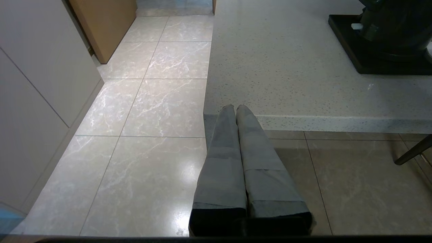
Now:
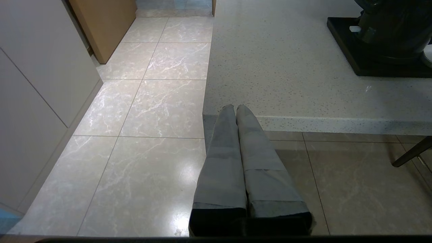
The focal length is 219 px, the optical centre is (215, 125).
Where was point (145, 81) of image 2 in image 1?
[146, 81]
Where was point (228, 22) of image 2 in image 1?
[229, 20]
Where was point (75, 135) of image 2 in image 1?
[76, 135]
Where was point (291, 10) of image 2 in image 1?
[292, 8]
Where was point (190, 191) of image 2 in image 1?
[191, 191]
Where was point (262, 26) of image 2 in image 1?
[262, 24]
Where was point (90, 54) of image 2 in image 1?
[91, 54]
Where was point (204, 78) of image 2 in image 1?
[204, 77]
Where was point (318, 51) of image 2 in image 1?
[319, 49]
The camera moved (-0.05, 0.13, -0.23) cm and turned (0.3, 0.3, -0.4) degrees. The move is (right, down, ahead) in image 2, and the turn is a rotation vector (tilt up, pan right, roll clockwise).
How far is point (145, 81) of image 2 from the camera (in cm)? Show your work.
Same point in image 1: (146, 81)
Lens distortion: small
With the camera's turn undone = (146, 81) rotated by (-0.3, -0.3, 0.4) degrees = (145, 82)
Disparity in y = 82 - 81 = 1 px, too small to triangulate
Depth ≈ 179.0 cm
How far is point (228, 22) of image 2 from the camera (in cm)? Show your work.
Same point in image 1: (229, 20)
Lens distortion: small
With the camera's turn undone = (229, 20) rotated by (-0.3, -0.3, 0.4) degrees = (229, 22)
Disparity in x = 229 - 228 = 1 px, too small to triangulate
Depth ≈ 60.5 cm
